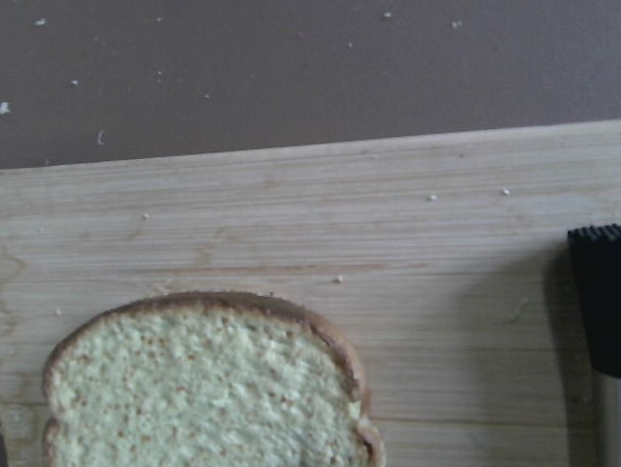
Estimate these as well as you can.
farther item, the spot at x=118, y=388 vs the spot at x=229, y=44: The spot at x=229, y=44
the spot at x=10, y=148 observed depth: 20.0 cm
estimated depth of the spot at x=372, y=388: 16.2 cm
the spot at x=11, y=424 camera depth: 18.6 cm
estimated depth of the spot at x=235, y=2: 18.1 cm
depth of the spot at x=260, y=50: 18.0 cm
